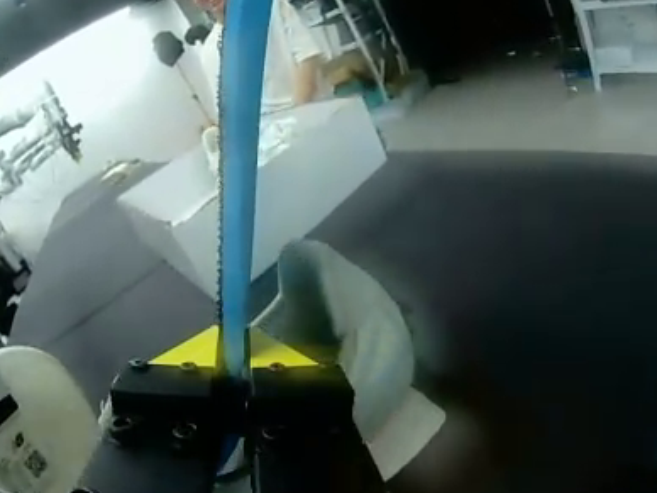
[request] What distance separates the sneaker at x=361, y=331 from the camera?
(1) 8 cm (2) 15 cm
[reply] 2
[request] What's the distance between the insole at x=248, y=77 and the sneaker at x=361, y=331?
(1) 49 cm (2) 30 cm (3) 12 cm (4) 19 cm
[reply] 3
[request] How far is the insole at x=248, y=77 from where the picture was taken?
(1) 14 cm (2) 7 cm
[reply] 2
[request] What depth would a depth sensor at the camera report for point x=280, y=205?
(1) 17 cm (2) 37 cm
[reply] 2
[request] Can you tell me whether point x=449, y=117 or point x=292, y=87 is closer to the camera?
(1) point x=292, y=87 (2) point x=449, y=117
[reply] 1
